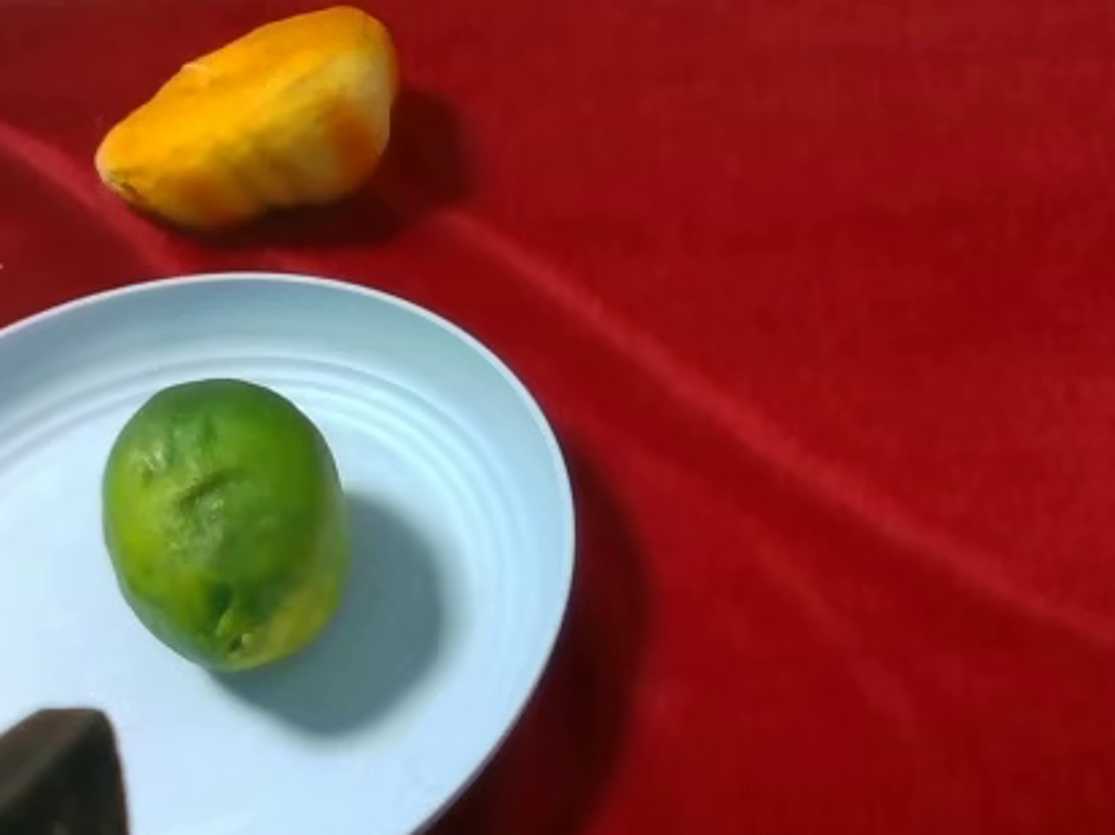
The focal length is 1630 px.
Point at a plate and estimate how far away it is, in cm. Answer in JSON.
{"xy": [275, 779], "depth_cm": 41.5}
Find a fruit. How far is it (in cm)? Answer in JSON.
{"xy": [227, 527], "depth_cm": 40.0}
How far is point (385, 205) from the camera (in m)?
0.576
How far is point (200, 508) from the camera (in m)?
0.401
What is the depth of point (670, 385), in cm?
51.1
